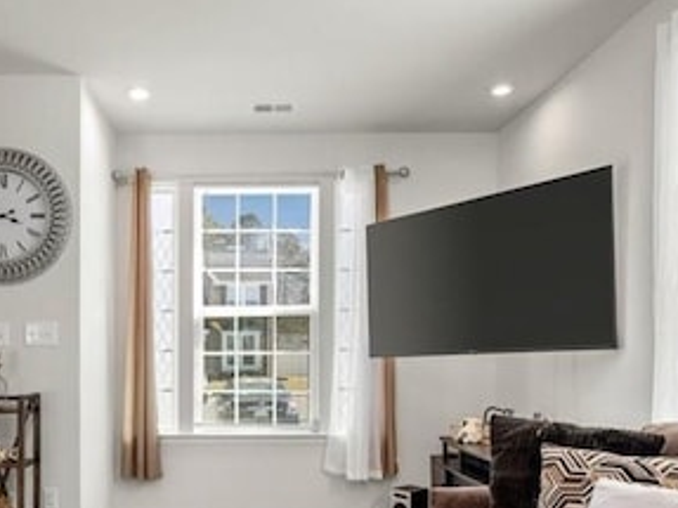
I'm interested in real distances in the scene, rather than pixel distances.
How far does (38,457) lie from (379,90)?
2756 millimetres

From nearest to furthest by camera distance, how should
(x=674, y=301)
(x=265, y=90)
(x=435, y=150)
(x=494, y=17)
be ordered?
1. (x=674, y=301)
2. (x=494, y=17)
3. (x=265, y=90)
4. (x=435, y=150)

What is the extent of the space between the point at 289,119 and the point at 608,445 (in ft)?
9.58

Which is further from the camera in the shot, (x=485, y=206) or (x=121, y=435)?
(x=121, y=435)

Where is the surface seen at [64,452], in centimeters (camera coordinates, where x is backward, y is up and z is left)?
(-326, -105, 145)

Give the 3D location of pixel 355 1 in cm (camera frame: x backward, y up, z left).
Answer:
(-304, 103, -3)

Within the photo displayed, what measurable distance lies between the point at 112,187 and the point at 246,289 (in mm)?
1142

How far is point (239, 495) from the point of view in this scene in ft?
14.2

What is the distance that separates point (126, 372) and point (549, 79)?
3022 millimetres

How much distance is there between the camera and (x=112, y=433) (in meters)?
4.13

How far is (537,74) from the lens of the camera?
405cm

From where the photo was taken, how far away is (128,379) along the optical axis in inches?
164

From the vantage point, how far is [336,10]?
3098 mm

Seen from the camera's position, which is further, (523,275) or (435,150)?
(435,150)

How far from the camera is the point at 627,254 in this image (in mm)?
3362

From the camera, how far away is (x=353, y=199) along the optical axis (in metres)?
4.66

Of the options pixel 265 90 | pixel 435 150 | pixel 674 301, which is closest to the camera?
pixel 674 301

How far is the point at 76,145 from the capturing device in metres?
3.48

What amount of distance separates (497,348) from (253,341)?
180 cm

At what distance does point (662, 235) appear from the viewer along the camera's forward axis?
9.42 feet

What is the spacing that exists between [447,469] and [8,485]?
2506 millimetres

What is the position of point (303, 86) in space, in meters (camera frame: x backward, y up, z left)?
(-3.91, 0.90, 0.23)
